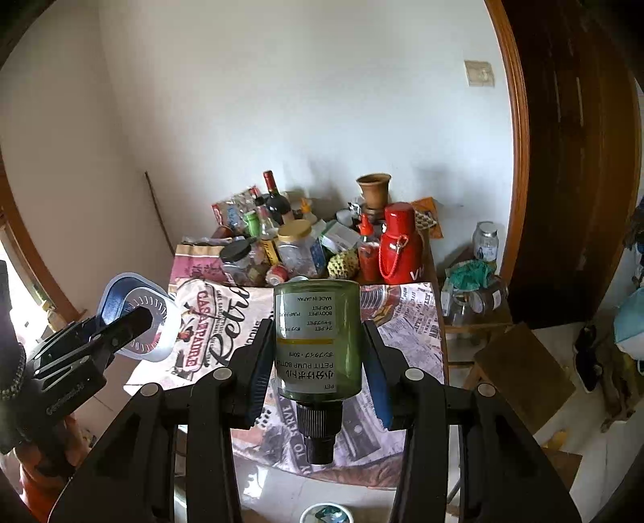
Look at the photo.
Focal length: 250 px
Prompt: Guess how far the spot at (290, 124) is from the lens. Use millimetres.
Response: That's 713 mm.

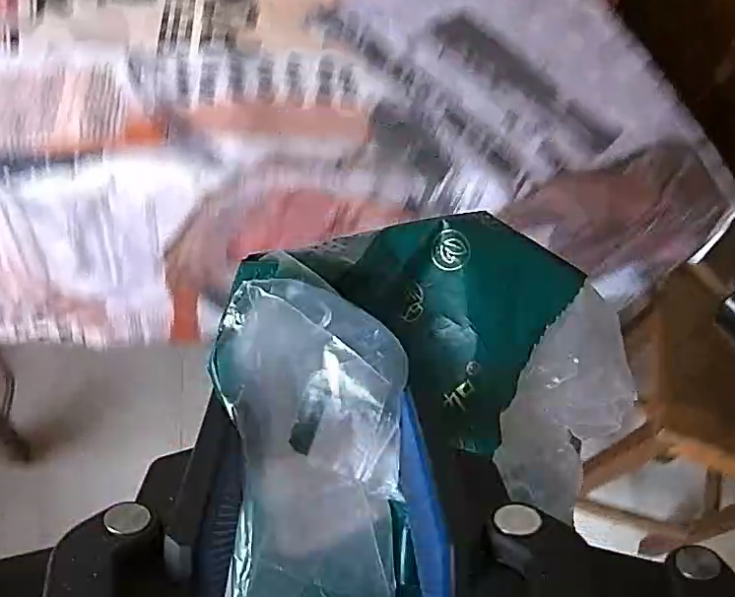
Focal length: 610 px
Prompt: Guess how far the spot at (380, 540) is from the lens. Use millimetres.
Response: That's 117 mm.

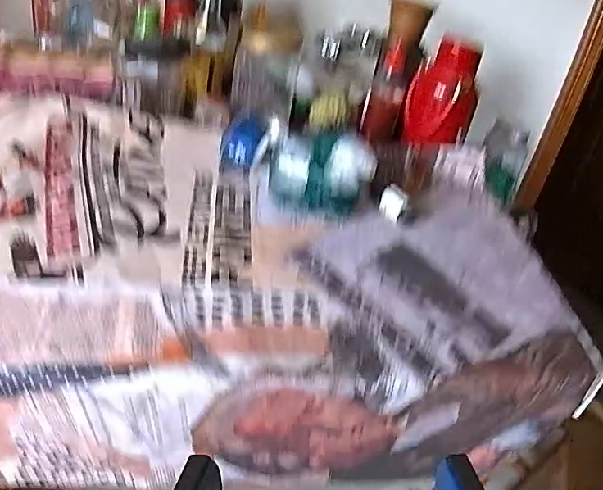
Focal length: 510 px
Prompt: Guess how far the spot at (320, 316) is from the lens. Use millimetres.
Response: That's 462 mm.

